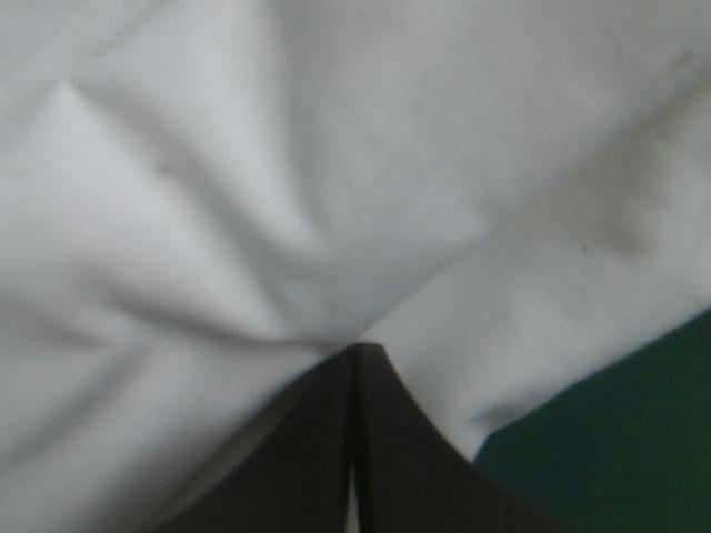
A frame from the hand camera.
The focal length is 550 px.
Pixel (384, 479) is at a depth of 69 mm.
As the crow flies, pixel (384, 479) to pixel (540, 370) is 85 mm.
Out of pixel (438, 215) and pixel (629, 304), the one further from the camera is pixel (629, 304).
